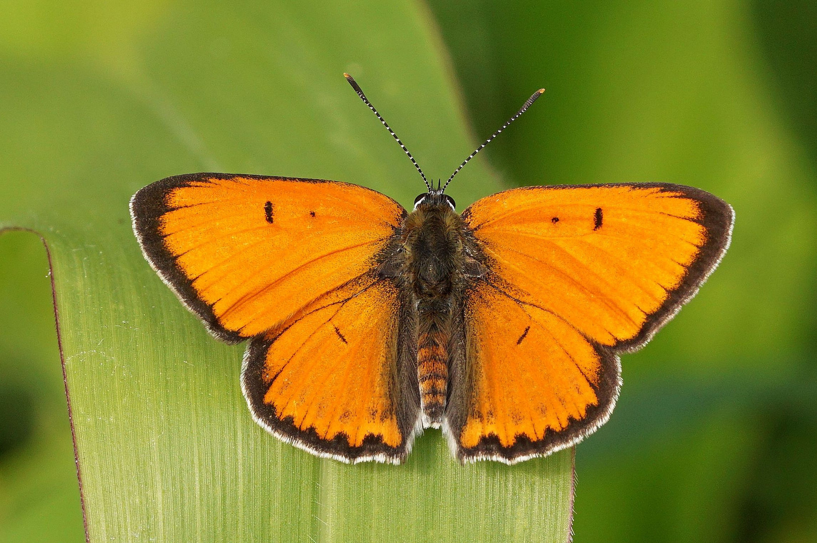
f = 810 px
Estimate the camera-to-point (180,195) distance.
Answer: 4.7 centimetres
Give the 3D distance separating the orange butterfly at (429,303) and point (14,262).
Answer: 3.0 centimetres
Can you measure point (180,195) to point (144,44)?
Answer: 1.7 centimetres
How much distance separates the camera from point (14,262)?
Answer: 5.8 centimetres
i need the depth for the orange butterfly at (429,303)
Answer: 5.2 centimetres
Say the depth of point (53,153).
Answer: 5.3 centimetres
